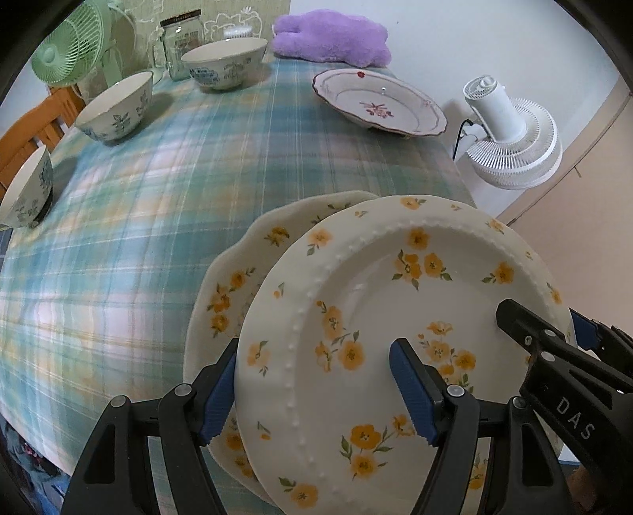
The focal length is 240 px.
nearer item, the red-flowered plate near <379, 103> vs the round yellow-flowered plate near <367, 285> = round yellow-flowered plate
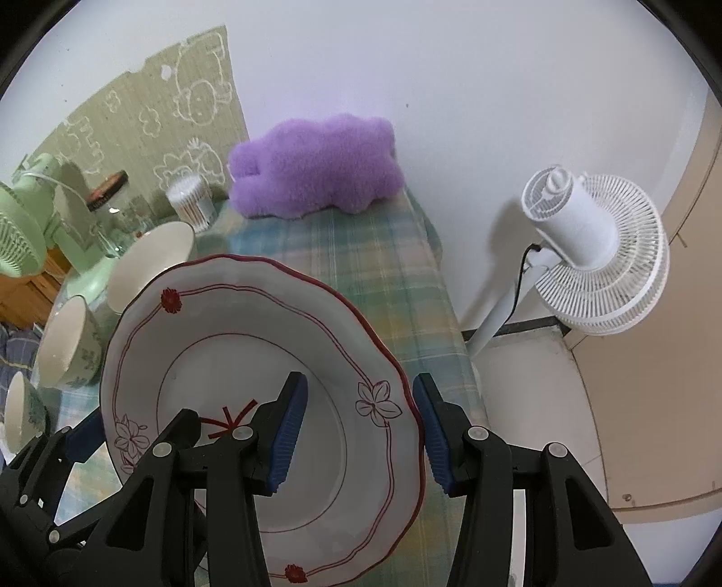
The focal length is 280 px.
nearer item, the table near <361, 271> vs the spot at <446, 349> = spot at <446, 349>
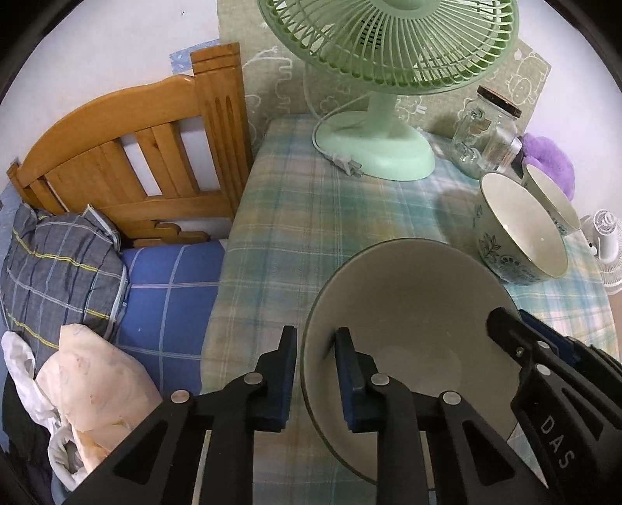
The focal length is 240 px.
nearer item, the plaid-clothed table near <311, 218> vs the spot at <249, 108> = plaid-clothed table near <311, 218>
